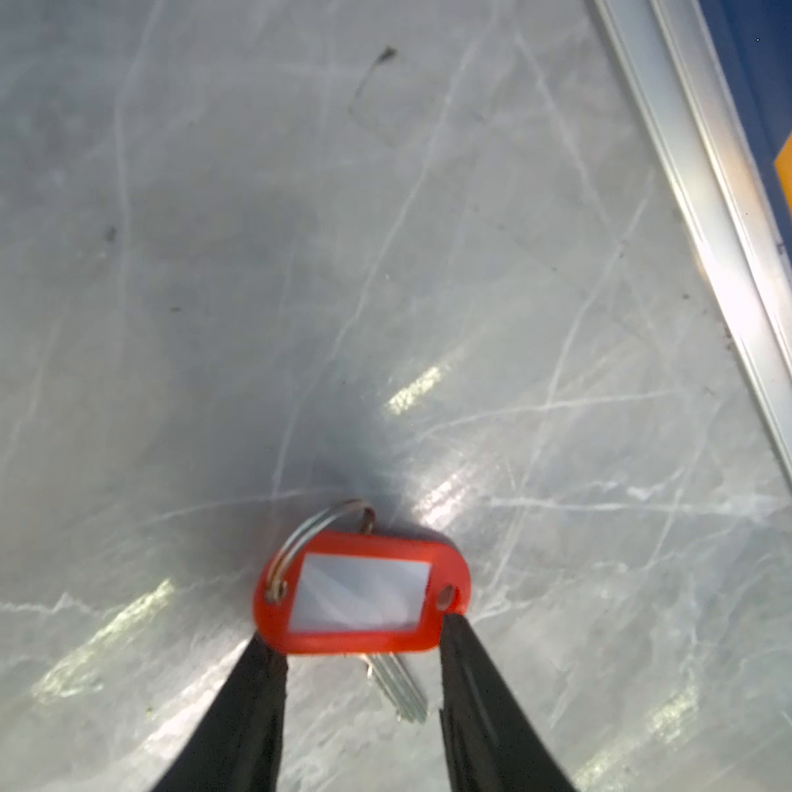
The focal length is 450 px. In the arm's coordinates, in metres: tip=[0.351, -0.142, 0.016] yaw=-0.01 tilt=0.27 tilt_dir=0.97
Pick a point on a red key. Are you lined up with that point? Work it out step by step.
Red key: pixel (359, 593)
Spot straight below the gripper: (359, 635)
Error right in the image ≈ -0.001 m
Error up in the image ≈ 0.012 m
Image right, in the arm's axes = (cos(yaw), sin(yaw)) = (cos(-0.01), sin(-0.01)) = (1.000, -0.010)
Image up, in the arm's axes = (-sin(yaw), cos(yaw)) = (0.010, 1.000)
Move = error right × image right + error up × image up = -0.001 × (1.000, -0.010) + 0.012 × (0.010, 1.000) = (-0.001, 0.012) m
New position = tip + move = (0.351, -0.142) + (-0.001, 0.012) = (0.350, -0.130) m
Distance to move = √((-0.001)² + 0.012²) = 0.012 m
Lined up (within 0.02 m)? 0.012 < 0.02, so yes
